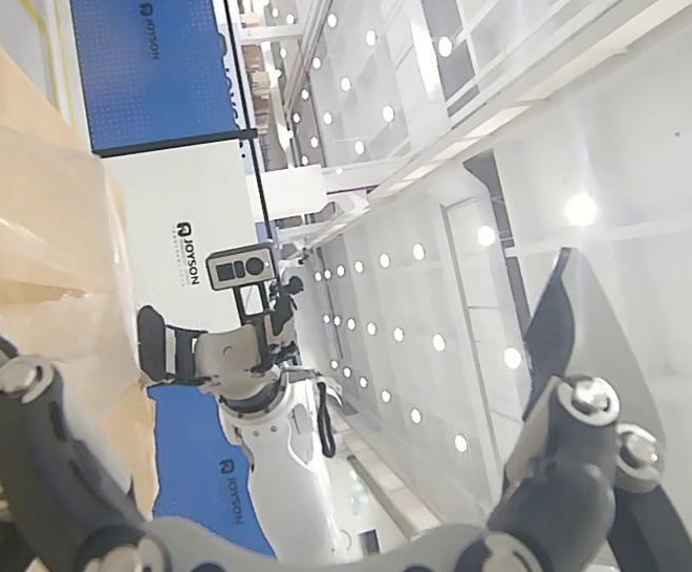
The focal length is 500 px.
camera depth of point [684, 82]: 14 ft.
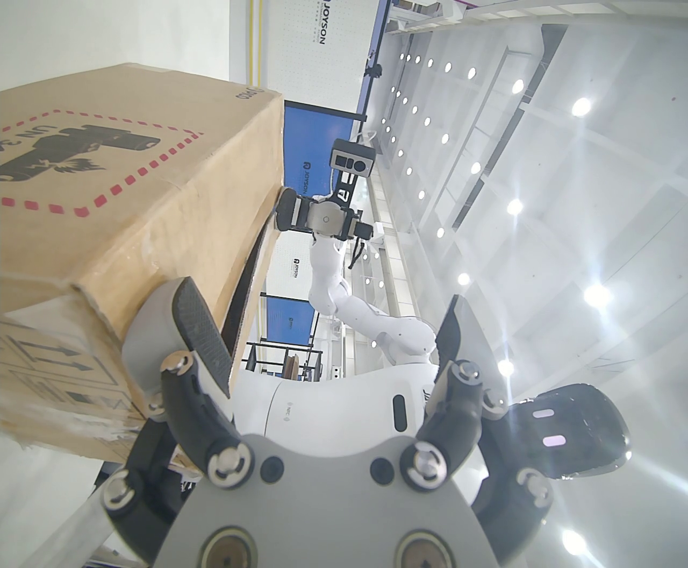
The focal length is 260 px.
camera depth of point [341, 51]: 7 ft.
